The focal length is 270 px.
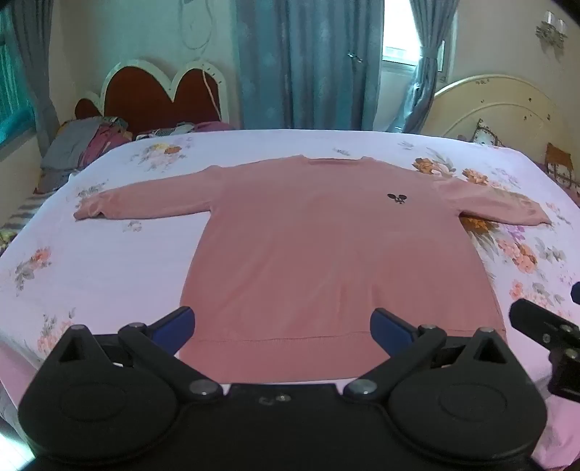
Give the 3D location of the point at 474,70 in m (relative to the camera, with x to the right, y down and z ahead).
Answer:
(1.251, -1.152, 1.171)

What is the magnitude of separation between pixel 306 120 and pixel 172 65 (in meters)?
0.987

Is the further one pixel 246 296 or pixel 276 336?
pixel 246 296

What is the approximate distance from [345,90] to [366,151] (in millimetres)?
952

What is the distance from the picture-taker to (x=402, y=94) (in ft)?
4.645

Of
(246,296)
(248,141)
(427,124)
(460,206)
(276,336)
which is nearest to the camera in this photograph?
(276,336)

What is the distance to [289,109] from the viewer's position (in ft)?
4.977

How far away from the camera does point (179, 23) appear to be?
118.8cm

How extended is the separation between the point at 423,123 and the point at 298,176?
1328mm

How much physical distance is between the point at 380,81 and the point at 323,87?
0.337m

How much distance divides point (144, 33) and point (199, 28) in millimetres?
429

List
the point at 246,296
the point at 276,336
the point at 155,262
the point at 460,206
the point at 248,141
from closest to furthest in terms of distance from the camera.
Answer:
the point at 276,336
the point at 246,296
the point at 155,262
the point at 460,206
the point at 248,141

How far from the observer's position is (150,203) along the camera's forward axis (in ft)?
1.749

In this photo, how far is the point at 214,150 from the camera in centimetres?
73.7

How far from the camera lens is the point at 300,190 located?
545 millimetres

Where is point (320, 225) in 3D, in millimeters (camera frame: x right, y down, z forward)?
(60, -34, 465)

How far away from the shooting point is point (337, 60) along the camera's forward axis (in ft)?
4.191

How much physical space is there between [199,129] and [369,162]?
51.42 inches

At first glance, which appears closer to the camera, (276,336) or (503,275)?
(276,336)

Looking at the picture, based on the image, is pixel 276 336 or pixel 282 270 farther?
pixel 282 270

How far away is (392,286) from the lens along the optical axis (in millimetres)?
361

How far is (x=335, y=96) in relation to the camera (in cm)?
143.6

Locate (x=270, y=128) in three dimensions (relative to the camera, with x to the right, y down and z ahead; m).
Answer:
(-0.090, -0.728, 1.579)
